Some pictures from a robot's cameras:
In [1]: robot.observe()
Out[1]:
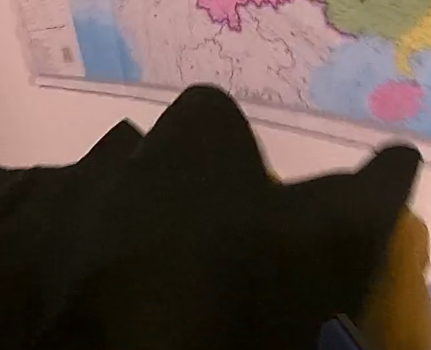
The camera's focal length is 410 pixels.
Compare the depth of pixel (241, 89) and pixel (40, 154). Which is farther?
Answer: That would be pixel (40, 154).
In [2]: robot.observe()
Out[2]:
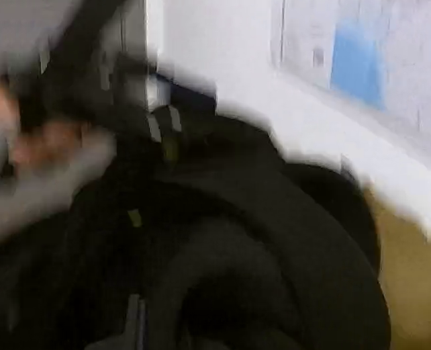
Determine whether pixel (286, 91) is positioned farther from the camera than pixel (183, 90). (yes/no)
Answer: Yes
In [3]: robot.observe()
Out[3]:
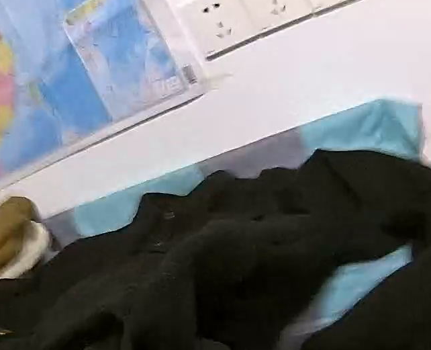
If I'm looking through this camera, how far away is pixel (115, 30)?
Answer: Around 56.0 cm.
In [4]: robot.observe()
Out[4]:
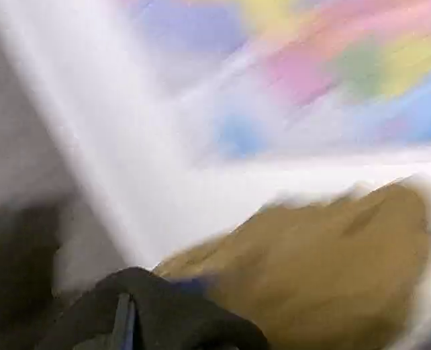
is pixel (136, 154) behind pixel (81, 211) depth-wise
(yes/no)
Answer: No
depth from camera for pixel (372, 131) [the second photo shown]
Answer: It's 53.9 cm away.
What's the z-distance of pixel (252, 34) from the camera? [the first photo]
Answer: Somewhere near 27.1 cm.
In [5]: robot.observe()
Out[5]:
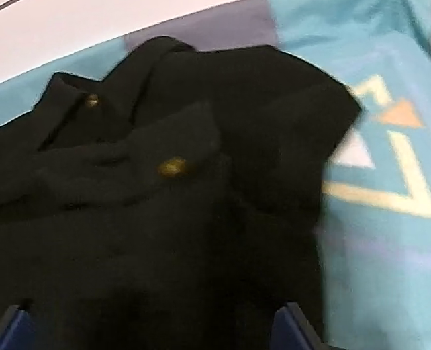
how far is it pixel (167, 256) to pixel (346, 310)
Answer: Approximately 9.2 cm.
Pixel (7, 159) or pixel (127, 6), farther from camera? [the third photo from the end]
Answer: It would be pixel (7, 159).
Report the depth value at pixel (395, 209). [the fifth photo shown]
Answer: It's about 22.1 cm away.
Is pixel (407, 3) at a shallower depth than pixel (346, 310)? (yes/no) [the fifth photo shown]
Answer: No
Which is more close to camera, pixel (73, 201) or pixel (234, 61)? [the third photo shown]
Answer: Going with pixel (234, 61).
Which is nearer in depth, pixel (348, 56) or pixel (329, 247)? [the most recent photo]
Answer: Pixel (329, 247) is in front.
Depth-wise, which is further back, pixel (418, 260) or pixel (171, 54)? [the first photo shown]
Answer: Pixel (171, 54) is more distant.
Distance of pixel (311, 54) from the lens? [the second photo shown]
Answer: Around 64.5 cm.
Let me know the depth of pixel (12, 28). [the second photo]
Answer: Estimated at 123.3 cm.
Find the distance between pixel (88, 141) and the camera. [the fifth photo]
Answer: Maybe 34.1 cm.
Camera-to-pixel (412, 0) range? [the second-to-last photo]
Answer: The camera is 33.4 cm from pixel (412, 0).
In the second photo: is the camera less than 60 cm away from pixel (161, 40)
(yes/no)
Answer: No
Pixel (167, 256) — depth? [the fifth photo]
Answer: I'd estimate 19.9 cm.
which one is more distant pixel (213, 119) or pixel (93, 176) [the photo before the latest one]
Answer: Pixel (93, 176) is the farther one.
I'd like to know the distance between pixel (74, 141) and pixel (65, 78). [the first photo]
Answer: The distance is about 8.6 cm.
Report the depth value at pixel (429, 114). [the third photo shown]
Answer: About 52.9 cm.
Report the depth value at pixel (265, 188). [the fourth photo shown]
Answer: Pixel (265, 188) sits about 71.6 cm away.
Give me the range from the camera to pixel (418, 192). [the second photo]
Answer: About 46.8 cm from the camera.
